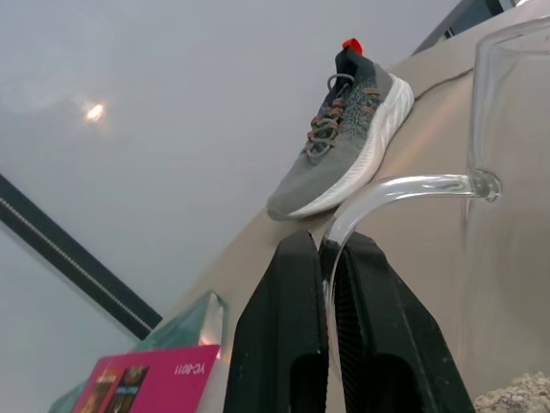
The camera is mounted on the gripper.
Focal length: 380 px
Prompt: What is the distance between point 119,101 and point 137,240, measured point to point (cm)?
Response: ~25.6 centimeters

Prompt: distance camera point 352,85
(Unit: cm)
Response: ~47.2 centimeters

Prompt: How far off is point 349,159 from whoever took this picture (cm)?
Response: ~41.2 centimeters

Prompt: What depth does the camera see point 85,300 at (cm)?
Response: ~67.3 centimeters

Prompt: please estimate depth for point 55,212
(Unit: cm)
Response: ~65.4 centimeters

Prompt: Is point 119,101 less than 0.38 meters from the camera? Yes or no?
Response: no

